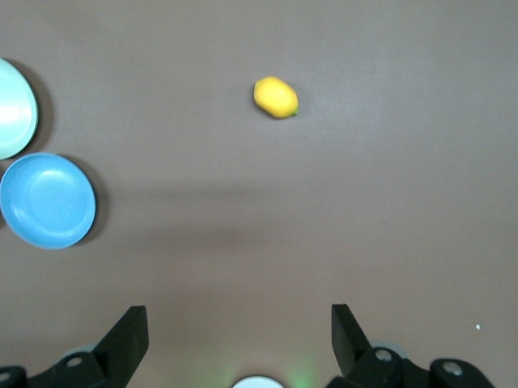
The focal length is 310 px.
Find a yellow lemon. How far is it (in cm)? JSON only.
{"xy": [277, 97], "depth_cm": 55.6}
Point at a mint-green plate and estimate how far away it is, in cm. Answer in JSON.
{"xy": [13, 106], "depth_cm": 62.1}
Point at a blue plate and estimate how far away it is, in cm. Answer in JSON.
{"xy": [47, 200], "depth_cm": 65.2}
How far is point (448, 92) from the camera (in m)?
0.586
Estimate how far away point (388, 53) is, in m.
0.579
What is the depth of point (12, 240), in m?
0.683
